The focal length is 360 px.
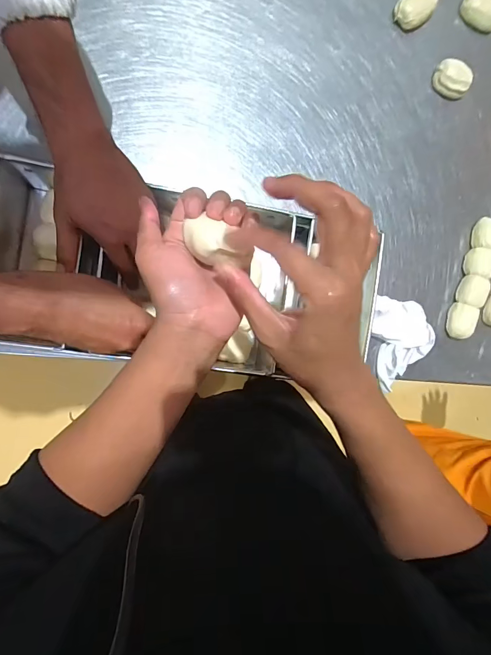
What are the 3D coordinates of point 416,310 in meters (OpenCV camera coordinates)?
(0.270, -0.026, 0.574)

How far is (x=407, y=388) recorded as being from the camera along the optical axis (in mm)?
1532

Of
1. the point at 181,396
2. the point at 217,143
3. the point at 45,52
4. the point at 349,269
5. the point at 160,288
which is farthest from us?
the point at 217,143

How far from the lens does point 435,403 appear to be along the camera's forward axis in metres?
1.509

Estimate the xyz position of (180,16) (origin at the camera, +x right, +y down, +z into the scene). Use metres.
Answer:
(-0.094, -0.449, 0.540)

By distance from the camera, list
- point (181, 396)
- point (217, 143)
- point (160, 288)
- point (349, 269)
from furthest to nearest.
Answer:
1. point (217, 143)
2. point (181, 396)
3. point (160, 288)
4. point (349, 269)

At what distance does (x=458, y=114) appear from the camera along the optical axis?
0.616 meters

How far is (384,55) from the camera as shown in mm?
586

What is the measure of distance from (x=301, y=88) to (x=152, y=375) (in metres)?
0.524

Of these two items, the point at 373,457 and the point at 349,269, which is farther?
the point at 373,457

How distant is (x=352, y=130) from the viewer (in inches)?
22.83

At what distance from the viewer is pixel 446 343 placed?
1.979 feet

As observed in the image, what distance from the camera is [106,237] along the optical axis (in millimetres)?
401

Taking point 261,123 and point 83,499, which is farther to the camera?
point 261,123

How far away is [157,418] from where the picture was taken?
28.5 centimetres

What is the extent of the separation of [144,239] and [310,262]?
0.132 meters

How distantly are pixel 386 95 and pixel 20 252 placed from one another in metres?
0.599

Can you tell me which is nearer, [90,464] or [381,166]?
[90,464]

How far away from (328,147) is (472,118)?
266 millimetres

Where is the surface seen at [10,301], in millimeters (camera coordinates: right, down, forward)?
(-200, -21, 309)

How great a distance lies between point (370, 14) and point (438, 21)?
12.3 cm

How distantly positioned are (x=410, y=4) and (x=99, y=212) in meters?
0.578

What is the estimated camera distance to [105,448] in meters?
0.280
